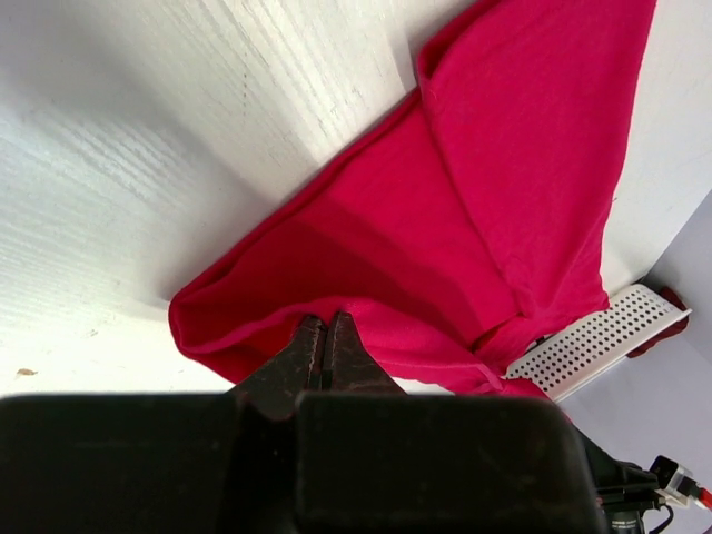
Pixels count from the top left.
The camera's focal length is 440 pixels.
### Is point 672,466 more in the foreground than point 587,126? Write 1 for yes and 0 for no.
0

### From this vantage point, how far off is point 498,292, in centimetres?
around 38.7 centimetres

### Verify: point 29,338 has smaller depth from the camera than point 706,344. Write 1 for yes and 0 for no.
1

